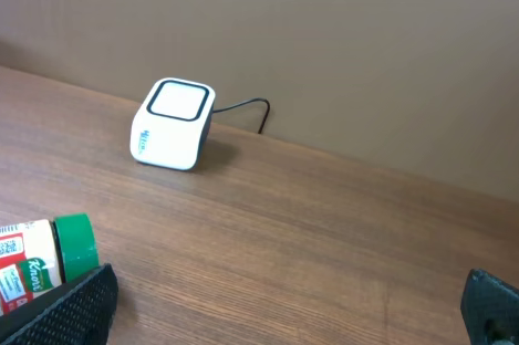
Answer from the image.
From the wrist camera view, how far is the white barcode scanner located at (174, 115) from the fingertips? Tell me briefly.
Roughly 41.5 cm.

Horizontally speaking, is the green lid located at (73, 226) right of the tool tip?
no

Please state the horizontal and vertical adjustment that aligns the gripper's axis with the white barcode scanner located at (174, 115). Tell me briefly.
Move 15.5 cm to the left and 7.9 cm down.

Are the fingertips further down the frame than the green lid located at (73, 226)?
Yes.

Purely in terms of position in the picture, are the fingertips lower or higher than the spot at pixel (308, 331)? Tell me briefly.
In the picture, the fingertips appear higher than the spot at pixel (308, 331).

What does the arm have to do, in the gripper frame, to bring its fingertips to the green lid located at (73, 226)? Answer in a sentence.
Move the gripper 15.6 cm to the left, 8.2 cm down and 13.8 cm forward.

